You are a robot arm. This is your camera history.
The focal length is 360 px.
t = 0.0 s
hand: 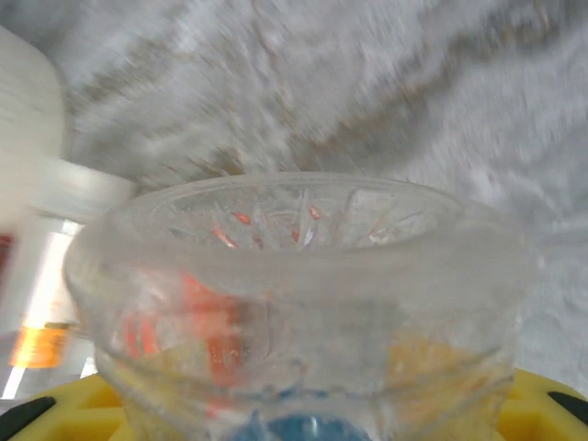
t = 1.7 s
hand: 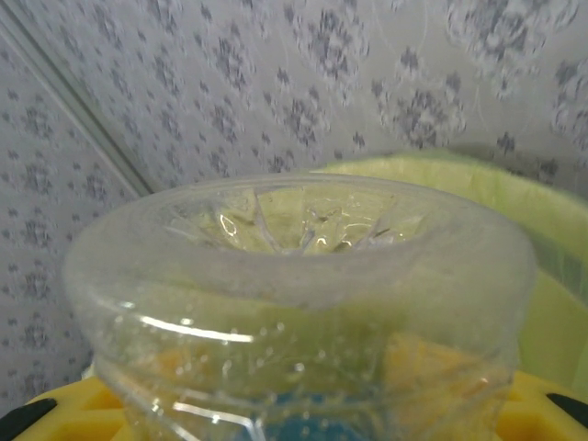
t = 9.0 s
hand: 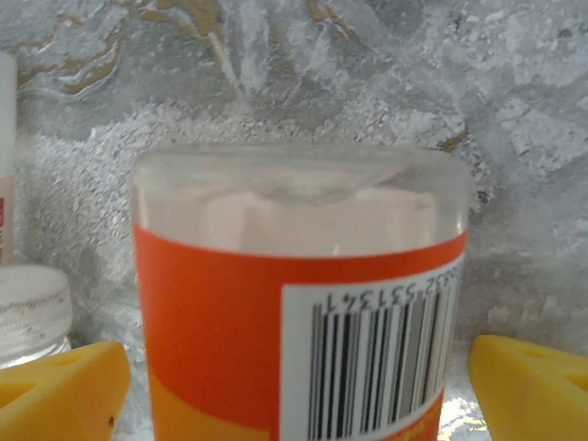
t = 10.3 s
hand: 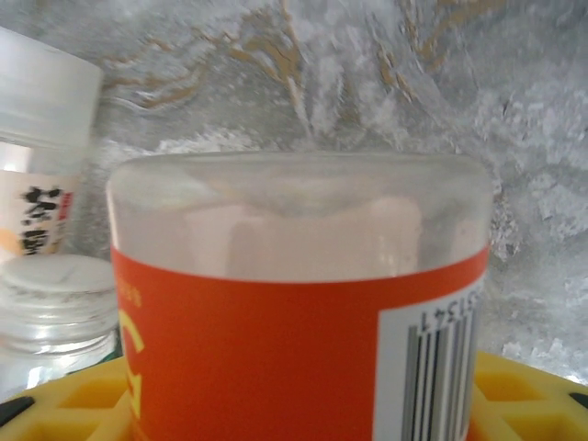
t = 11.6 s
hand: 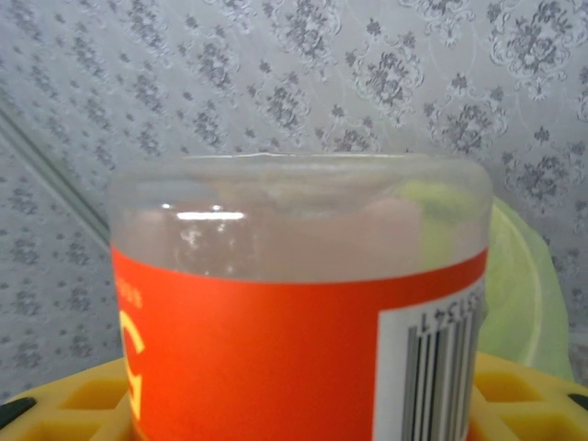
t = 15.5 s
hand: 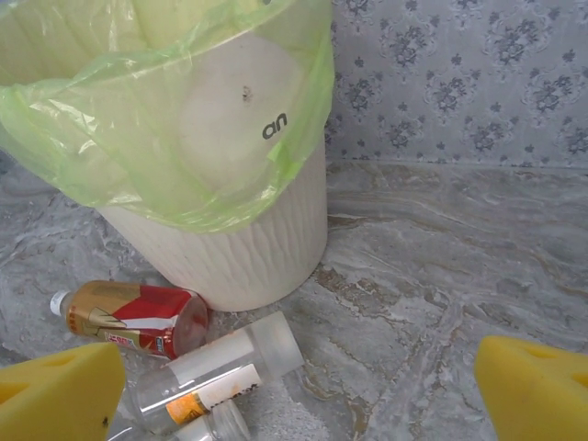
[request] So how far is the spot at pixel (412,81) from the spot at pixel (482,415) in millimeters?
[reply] 382 mm
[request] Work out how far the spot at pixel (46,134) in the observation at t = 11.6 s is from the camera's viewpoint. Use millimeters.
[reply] 591 mm
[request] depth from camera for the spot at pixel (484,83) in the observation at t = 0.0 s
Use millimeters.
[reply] 188 mm
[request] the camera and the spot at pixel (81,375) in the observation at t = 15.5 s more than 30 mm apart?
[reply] yes
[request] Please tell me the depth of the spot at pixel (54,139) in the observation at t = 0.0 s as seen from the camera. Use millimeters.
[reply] 273 mm
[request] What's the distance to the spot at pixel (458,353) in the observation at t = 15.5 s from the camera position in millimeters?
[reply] 352 mm
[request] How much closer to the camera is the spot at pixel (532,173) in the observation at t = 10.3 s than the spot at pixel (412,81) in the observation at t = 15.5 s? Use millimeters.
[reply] 357 mm
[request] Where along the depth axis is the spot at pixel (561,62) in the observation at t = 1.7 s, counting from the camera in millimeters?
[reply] 194 mm
